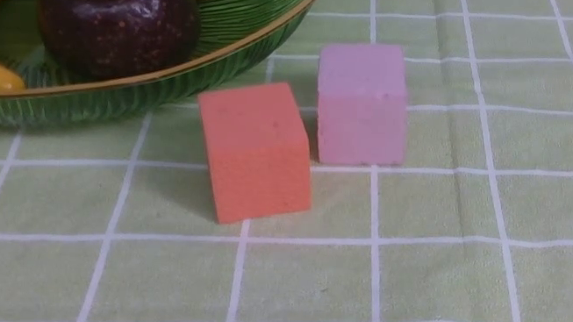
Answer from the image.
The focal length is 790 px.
What's the camera's distance to point (479, 225)? Measure in millimetres. Maybe 290 millimeters.
Checking: how far is point (45, 116) from my camera right now? Measure in millimetres. It's roughly 317 millimeters from the lens.
How far is point (180, 69) from where the picture was taken? Measure in millimetres. About 310 millimeters.
From this vantage point, how far off is point (146, 50)? Measure in millimetres. It's about 332 millimeters away.
Give the 3D distance separating point (116, 72) and point (479, 225). Measure in millimetres. About 158 millimeters, straight-line.
Determine the distance from point (45, 116) to point (180, 69). Measure in millimetres. Roughly 55 millimeters.
